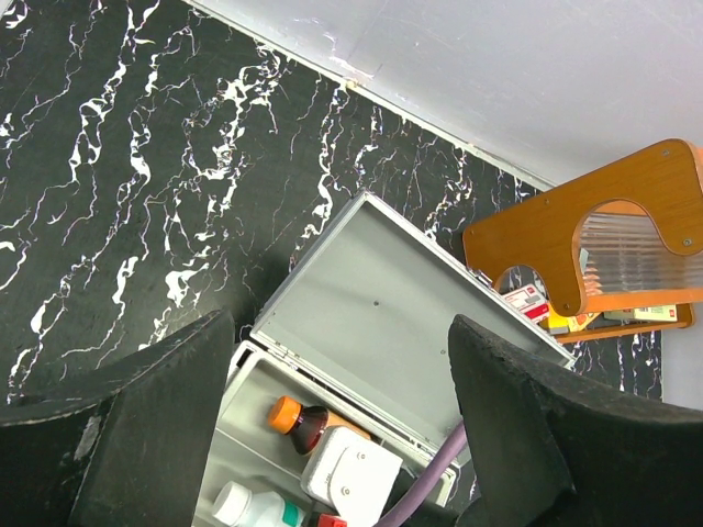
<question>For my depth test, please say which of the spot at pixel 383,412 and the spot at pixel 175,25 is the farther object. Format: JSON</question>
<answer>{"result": "spot at pixel 175,25"}</answer>
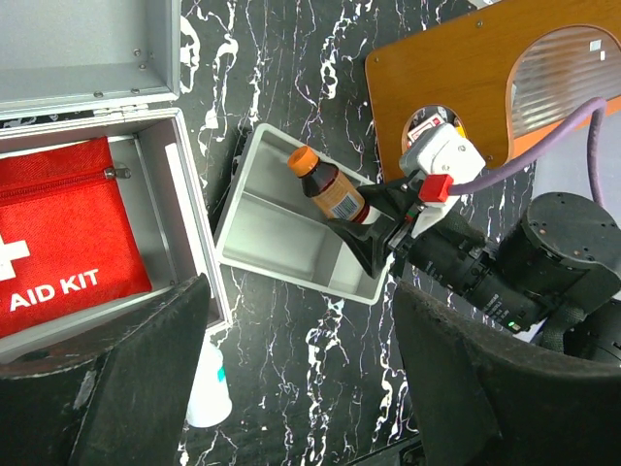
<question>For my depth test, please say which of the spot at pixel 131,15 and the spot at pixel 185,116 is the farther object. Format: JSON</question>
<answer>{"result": "spot at pixel 185,116"}</answer>
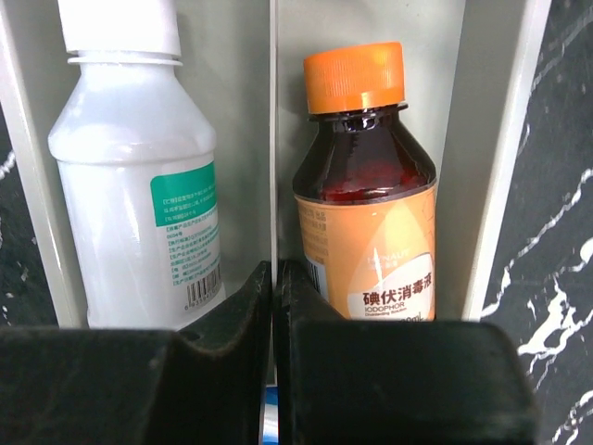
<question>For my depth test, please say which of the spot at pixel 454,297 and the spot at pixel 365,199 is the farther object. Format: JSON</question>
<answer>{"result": "spot at pixel 454,297"}</answer>
